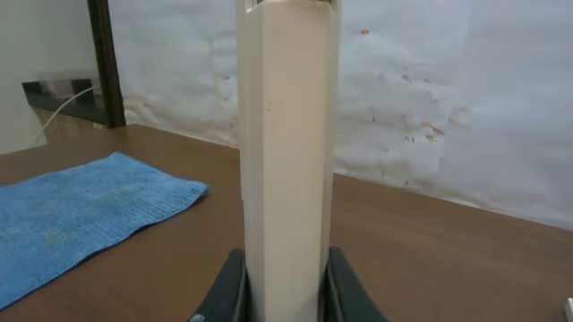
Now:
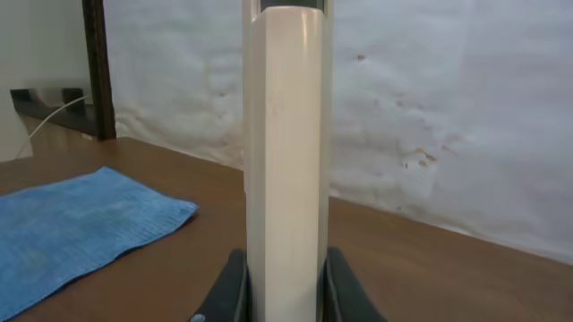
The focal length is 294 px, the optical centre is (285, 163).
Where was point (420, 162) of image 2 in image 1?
[427, 136]
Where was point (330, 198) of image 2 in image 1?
[336, 176]
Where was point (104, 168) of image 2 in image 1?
[115, 153]
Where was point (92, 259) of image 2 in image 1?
[109, 236]
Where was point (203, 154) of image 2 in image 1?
[211, 137]
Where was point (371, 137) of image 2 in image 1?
[376, 113]
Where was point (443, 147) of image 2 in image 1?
[450, 120]
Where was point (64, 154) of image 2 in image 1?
[76, 141]
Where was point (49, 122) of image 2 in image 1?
[61, 114]
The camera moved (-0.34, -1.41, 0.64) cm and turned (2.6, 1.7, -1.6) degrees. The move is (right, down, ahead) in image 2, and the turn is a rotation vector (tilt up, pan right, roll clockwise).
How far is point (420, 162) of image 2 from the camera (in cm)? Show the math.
In image 1: (427, 136)
Lens distortion: small
With the camera's turn undone = (427, 136) rotated by (-2.6, -1.7, 1.6) degrees = (417, 153)
Shift in y = 153 - 162 = -9 px, too small to triangulate
Estimated depth ≈ 45.1 cm
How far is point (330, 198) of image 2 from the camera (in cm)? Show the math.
In image 1: (336, 176)
Lens distortion: small
With the camera's turn undone = (336, 176) rotated by (-2.6, -1.7, 1.6) degrees = (327, 191)
Shift in y = 191 - 198 = -7 px, too small to triangulate
Estimated depth ≈ 53.5 cm
